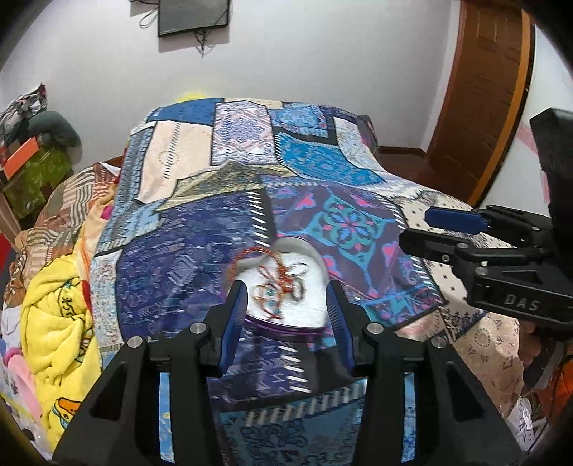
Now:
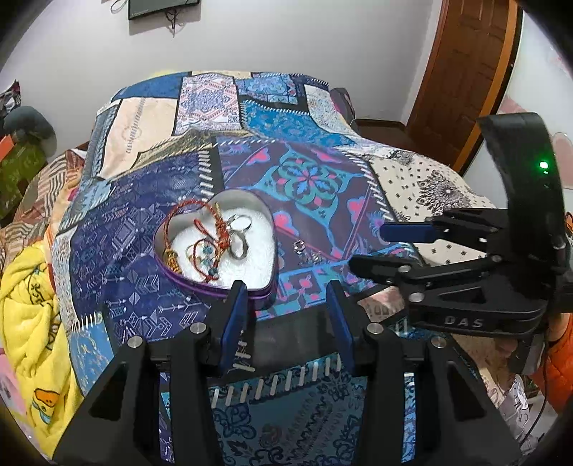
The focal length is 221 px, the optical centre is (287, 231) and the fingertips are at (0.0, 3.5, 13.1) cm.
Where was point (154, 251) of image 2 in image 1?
[216, 289]
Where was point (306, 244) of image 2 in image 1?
[348, 285]
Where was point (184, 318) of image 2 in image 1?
[245, 349]
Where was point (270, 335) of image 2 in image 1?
[321, 363]
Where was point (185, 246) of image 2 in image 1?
[250, 287]
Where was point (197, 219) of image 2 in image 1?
[262, 265]
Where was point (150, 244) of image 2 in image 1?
[210, 282]
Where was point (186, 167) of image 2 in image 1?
[238, 208]
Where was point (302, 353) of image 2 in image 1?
[344, 377]
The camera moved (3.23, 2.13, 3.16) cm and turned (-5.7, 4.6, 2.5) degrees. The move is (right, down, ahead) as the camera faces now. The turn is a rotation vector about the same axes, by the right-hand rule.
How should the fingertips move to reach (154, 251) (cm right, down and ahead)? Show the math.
Match in image 1: (216, 289)
Lens distortion: too large to triangulate
Depth: about 13.8 cm
Right of the camera: about -9.6 cm
Down from the camera: about 1.5 cm
Offset = (right, down, depth) - fingertips = (-9.6, 1.5, 13.8) - (0.0, 3.5, 13.1) = (-9.6, -2.0, 0.7) cm
Would the fingertips close on that exact spot? no
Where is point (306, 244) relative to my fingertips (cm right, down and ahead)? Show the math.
Match in image 1: (348, 285)
Lens distortion: too large to triangulate
Depth: about 20.8 cm
Right of the camera = (x - centre x) * depth / focal length = (306 - 287) * 20.8 / 221 = 1.8 cm
Down from the camera = (y - centre y) * depth / focal length = (244 - 231) * 20.8 / 221 = 1.2 cm
Offset = (right, down, depth) - fingertips = (1.8, 1.2, 20.8) - (0.0, 3.5, 13.1) = (1.8, -2.3, 7.7) cm
Would the fingertips close on that exact spot? no
